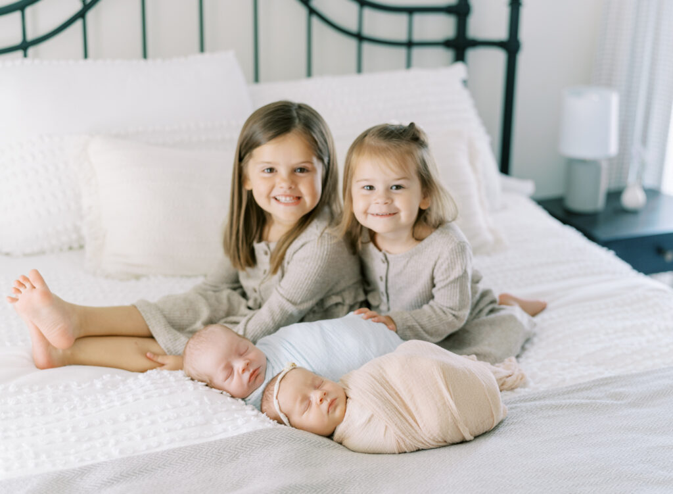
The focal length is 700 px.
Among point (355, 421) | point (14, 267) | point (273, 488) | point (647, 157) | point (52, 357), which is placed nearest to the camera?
point (273, 488)

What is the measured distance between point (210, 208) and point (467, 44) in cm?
126

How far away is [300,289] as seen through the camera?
1504mm

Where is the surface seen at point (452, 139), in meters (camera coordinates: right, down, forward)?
(0.34, -0.31, 2.06)

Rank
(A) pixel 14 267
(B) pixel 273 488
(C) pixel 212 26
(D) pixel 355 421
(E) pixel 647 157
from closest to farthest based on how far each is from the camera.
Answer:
(B) pixel 273 488, (D) pixel 355 421, (A) pixel 14 267, (C) pixel 212 26, (E) pixel 647 157

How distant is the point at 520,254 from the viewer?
1.96 meters

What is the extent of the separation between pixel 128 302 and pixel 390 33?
1450 millimetres

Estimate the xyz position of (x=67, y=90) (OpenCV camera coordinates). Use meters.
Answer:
(-0.71, -0.41, 1.87)

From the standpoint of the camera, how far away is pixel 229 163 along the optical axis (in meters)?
1.88

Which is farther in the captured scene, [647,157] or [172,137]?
[647,157]

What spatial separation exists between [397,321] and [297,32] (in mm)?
1342

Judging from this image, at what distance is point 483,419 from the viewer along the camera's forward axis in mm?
1108

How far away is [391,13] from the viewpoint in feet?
8.29

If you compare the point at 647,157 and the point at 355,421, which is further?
the point at 647,157

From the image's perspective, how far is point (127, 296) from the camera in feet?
5.48

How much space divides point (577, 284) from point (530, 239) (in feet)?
0.94

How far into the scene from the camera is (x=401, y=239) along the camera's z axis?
5.02 ft

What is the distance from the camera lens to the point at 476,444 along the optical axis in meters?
1.08

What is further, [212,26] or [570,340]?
[212,26]

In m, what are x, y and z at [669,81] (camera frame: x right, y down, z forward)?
(1.23, -0.61, 2.61)

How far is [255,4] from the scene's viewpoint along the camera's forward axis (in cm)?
227

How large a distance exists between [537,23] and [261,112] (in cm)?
162

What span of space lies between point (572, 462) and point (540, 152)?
6.83ft
